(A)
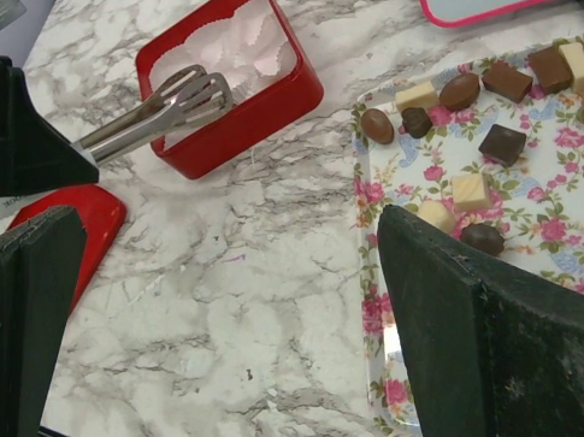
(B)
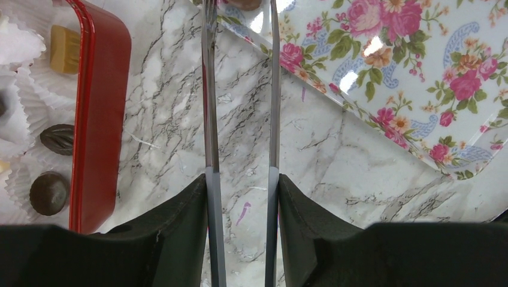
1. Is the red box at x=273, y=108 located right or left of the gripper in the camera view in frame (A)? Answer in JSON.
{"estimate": "right"}
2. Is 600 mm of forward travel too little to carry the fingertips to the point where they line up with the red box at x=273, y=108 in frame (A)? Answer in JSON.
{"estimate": false}
